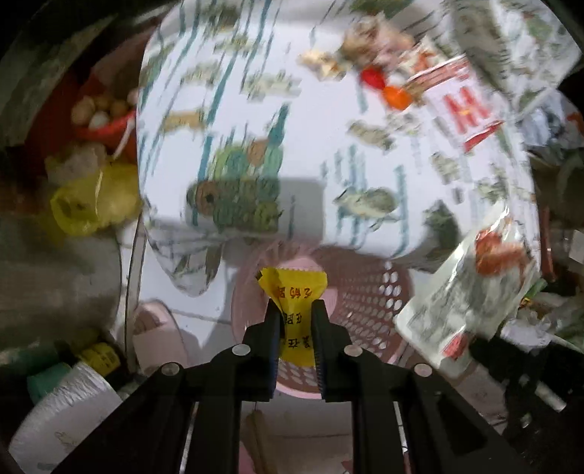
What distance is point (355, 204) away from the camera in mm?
164

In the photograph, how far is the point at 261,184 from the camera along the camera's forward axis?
155 mm

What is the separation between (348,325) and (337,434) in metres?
0.353

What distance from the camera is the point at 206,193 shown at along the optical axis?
0.148 m

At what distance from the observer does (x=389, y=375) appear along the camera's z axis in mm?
67

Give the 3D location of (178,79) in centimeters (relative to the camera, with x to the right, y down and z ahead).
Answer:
(-10.5, -14.8, 16.0)

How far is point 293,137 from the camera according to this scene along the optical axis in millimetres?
165

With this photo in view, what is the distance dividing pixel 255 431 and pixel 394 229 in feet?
1.770

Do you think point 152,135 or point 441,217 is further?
point 441,217

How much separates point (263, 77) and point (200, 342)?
19.11 inches

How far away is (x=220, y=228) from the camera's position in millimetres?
152

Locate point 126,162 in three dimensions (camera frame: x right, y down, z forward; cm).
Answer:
(-29.7, -13.7, 32.4)

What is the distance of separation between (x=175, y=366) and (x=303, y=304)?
0.223 ft

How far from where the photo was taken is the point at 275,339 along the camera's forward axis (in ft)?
0.287

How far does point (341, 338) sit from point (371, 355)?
0.052 ft

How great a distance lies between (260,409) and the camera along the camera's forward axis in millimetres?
427

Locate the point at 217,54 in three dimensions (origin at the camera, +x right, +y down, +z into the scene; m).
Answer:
(-0.074, -0.183, 0.170)

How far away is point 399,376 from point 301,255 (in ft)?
1.325

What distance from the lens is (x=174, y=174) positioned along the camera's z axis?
0.480 ft

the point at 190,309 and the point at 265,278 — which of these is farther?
the point at 190,309

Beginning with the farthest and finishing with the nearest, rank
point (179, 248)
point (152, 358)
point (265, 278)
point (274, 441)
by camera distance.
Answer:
1. point (274, 441)
2. point (152, 358)
3. point (179, 248)
4. point (265, 278)

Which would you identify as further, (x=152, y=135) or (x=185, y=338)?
(x=185, y=338)

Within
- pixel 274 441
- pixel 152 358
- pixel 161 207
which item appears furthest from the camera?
pixel 274 441
